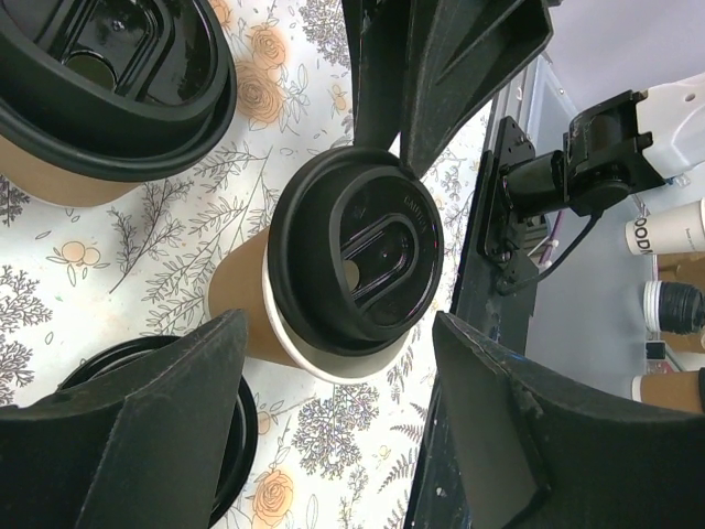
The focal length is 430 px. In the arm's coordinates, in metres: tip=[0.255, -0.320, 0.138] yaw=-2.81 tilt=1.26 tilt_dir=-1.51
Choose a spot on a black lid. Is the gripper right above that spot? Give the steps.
Black lid: pixel (240, 446)
Spot straight below the gripper: (329, 322)
Error right in the picture ≈ 0.008 m (as if seen from straight overhead; perspective puts the point's pixel left of the landing spot)
Error up in the picture ≈ -0.048 m
Picture right, in the arm's axes = (cos(yaw), sin(yaw)) = (cos(-2.81), sin(-2.81)) = (-0.946, -0.326)
Picture up, in the arm's axes = (-sin(yaw), cos(yaw)) = (0.326, -0.946)
Move = error right * picture right + error up * picture up = 0.008 * (-0.946, -0.326) + (-0.048) * (0.326, -0.946) = (-0.023, 0.043) m
Goal = tip + move = (0.255, -0.320) + (-0.023, 0.043) = (0.232, -0.277) m
Distance to move = sqrt((-0.023)^2 + 0.043^2) = 0.049 m
Lined up (within 0.02 m)? 0.049 >= 0.02, so no
